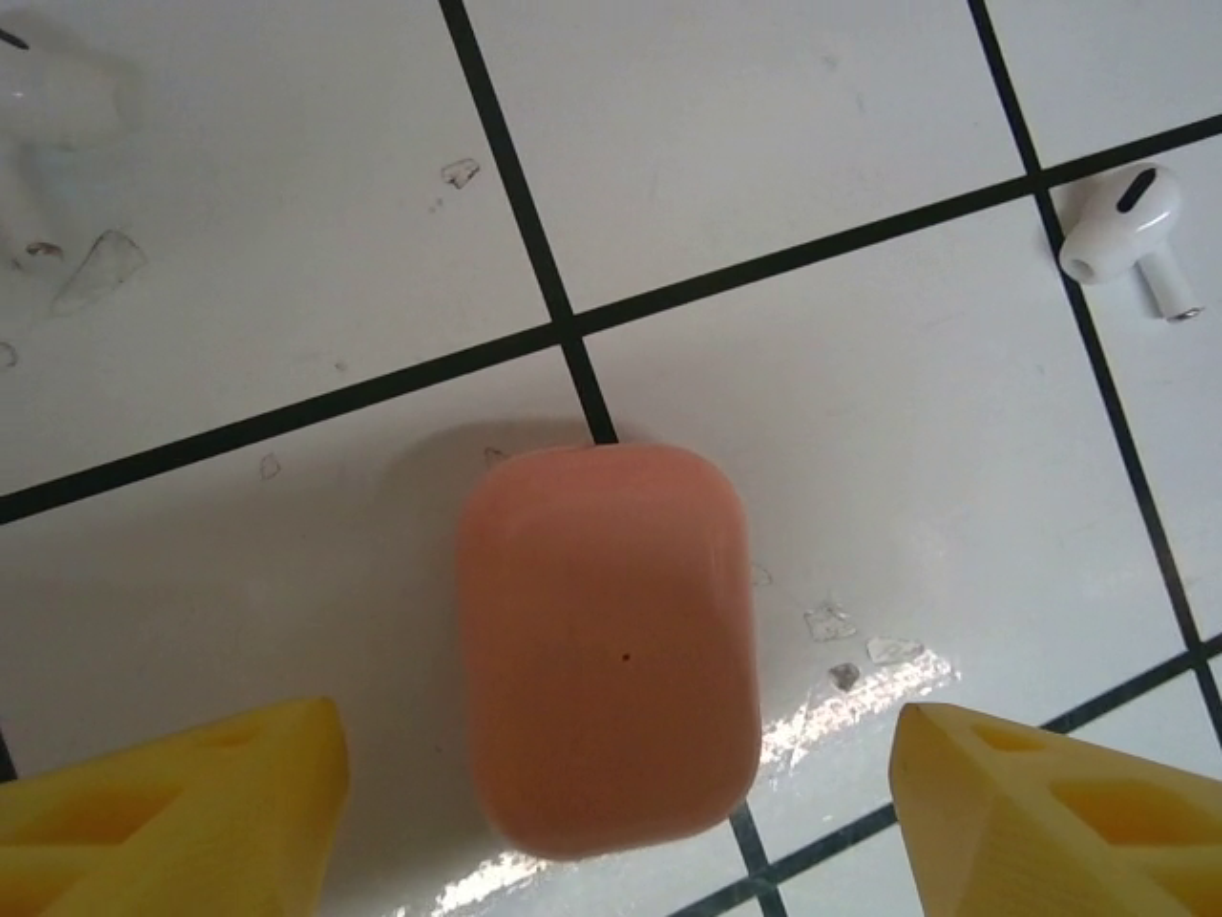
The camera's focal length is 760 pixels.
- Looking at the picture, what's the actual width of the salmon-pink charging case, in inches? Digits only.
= 1.6
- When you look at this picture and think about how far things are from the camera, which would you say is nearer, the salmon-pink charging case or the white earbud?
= salmon-pink charging case
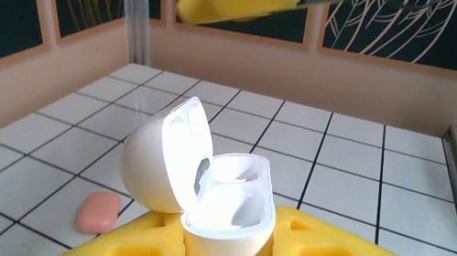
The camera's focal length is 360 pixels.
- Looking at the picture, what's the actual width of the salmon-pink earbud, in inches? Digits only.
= 2.0
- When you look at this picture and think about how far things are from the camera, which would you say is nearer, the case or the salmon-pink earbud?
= case
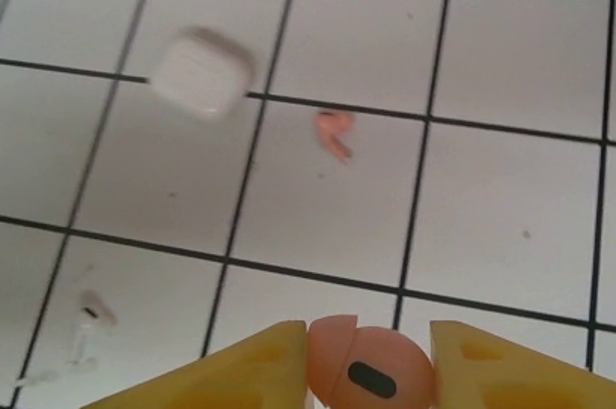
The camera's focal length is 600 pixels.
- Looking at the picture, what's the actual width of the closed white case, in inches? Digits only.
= 2.3
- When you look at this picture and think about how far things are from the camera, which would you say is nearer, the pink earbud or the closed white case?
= pink earbud
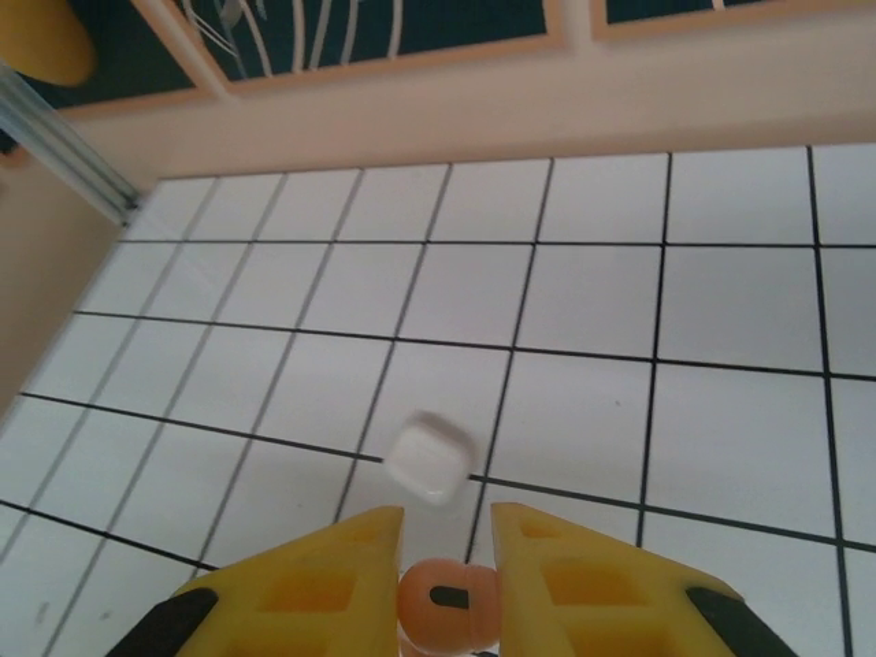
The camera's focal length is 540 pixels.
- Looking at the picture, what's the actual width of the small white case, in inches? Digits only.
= 2.3
